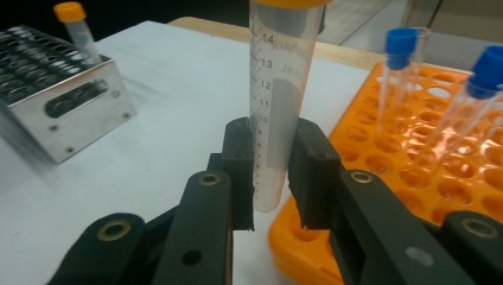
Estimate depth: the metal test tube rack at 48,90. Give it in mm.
~237 mm
